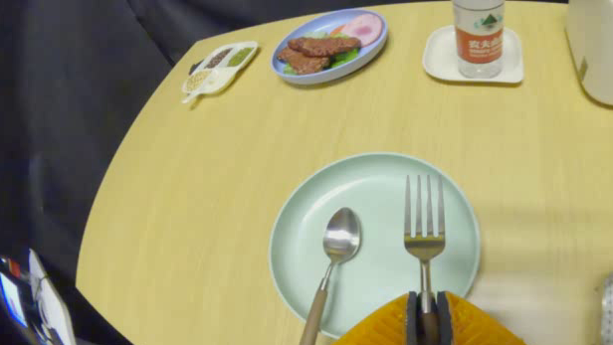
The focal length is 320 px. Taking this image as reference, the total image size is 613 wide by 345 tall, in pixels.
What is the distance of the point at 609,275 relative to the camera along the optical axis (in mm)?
165

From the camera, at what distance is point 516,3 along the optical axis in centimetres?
42.5

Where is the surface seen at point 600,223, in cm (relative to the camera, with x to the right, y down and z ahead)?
(26.0, 6.1, 19.8)

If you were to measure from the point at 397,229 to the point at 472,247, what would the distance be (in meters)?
0.08

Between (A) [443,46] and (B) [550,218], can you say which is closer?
(B) [550,218]

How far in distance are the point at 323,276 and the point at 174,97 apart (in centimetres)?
59.5

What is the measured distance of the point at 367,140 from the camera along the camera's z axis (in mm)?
379

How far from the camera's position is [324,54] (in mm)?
470

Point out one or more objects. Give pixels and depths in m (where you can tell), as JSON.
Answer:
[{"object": "fork", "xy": [426, 220]}, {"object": "water bottle", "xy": [477, 3]}, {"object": "small condiment dish", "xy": [220, 66], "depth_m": 0.629}, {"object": "spoon", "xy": [337, 253], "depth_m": 0.302}, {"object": "pale green plate", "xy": [377, 190], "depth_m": 0.324}]

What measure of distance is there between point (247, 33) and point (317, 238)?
0.65m

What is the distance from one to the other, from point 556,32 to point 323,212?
473 mm

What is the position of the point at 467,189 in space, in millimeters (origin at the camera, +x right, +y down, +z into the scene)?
(157, 21, 287)

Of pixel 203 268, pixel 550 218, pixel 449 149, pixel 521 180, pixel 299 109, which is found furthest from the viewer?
pixel 299 109

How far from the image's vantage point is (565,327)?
172 mm

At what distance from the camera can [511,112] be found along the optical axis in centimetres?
30.9

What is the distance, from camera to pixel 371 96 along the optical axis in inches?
16.51

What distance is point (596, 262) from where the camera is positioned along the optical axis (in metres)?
0.18

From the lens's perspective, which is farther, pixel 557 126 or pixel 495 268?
pixel 557 126
